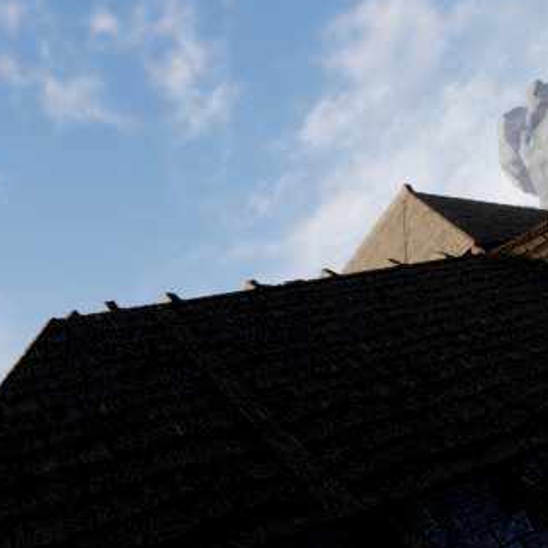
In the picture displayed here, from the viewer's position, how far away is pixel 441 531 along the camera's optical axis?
436 cm

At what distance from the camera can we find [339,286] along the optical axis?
794cm

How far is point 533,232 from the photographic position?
973cm

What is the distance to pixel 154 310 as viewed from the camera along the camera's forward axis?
6574 mm

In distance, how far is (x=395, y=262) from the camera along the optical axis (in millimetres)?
9386

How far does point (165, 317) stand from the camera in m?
6.42

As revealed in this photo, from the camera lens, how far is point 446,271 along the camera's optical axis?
880 centimetres

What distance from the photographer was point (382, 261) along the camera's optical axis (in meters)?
23.3

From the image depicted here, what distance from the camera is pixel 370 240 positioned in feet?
84.0

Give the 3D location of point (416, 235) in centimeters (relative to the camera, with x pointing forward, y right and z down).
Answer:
(2091, 495, -127)
